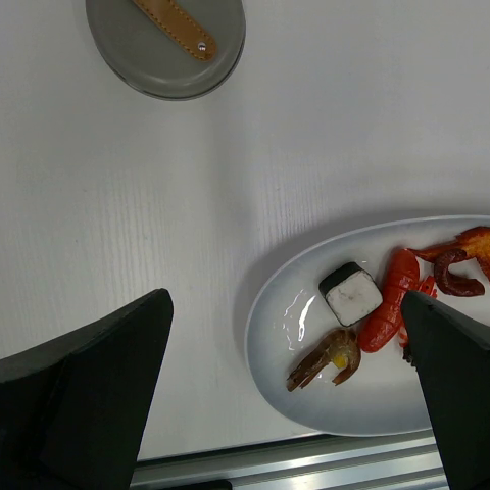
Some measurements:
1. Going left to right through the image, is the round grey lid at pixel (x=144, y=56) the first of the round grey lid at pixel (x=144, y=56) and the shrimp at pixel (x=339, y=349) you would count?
yes
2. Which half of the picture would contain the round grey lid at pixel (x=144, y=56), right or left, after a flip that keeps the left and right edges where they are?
left
